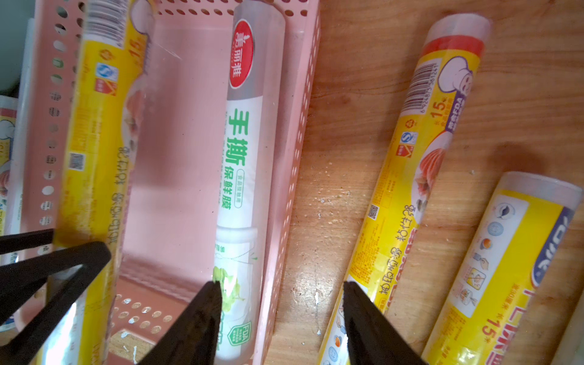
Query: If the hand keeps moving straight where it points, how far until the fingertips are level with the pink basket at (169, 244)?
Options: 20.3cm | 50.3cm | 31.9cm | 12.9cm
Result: 12.9cm
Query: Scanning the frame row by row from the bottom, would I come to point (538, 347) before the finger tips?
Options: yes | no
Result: yes
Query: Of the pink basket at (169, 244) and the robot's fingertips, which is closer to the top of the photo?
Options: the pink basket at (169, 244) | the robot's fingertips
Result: the pink basket at (169, 244)
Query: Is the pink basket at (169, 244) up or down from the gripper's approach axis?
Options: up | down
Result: down
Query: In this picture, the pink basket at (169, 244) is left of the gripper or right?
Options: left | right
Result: left
